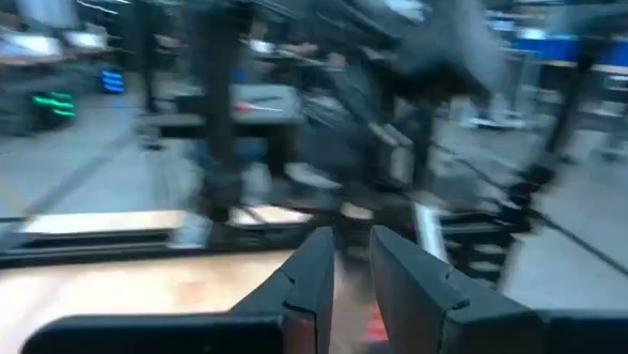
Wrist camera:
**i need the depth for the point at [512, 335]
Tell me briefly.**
Around 0.04 metres.

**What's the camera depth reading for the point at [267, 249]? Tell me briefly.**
Roughly 0.63 metres from the viewpoint.

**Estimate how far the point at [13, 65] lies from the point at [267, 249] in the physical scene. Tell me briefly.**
Estimated: 4.60 metres.

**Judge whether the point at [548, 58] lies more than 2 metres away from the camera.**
Yes

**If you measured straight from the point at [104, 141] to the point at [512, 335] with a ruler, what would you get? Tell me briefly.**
Looks like 4.32 metres.

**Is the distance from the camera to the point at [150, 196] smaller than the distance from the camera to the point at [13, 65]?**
Yes

